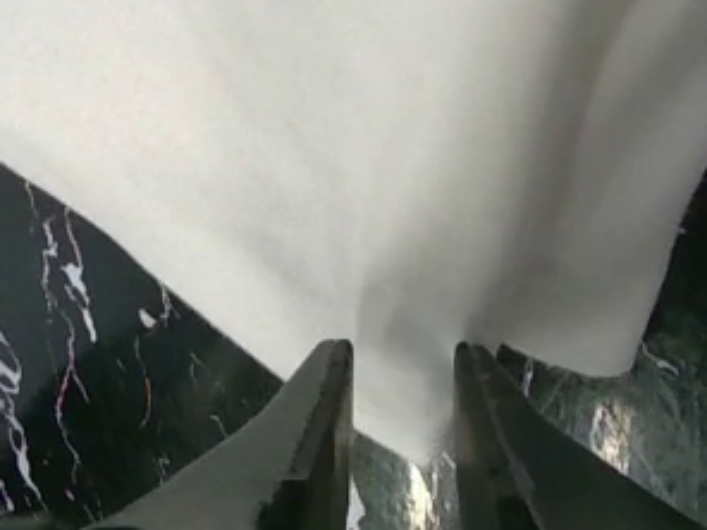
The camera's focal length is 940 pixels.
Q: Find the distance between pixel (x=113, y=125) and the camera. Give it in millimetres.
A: about 165 mm
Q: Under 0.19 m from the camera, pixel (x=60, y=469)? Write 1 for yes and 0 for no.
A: 0
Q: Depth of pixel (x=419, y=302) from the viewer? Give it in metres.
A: about 0.14 m
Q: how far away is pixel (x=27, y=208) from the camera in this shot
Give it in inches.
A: about 11 in
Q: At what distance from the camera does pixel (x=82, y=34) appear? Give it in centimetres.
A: about 16 cm
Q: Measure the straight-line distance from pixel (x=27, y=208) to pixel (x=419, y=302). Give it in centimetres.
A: about 16 cm
